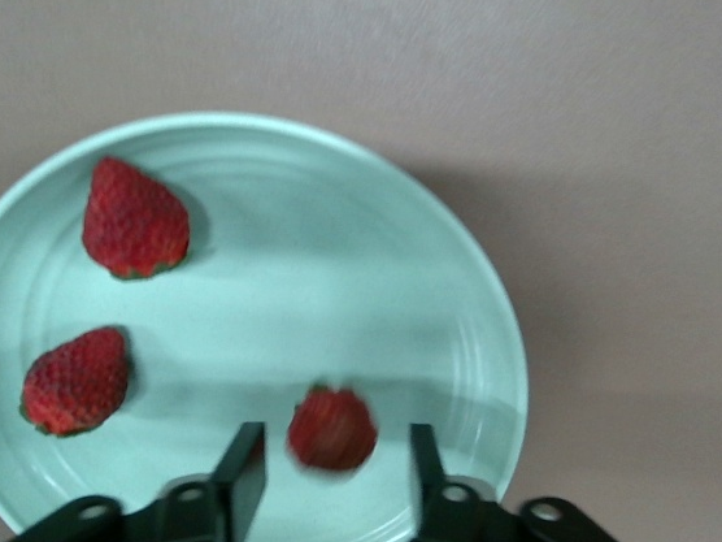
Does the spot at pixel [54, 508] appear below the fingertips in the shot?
yes
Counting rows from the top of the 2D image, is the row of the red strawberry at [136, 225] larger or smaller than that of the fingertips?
smaller
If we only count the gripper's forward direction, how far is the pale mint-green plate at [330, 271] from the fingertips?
0.019 m
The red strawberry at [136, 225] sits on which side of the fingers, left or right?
left
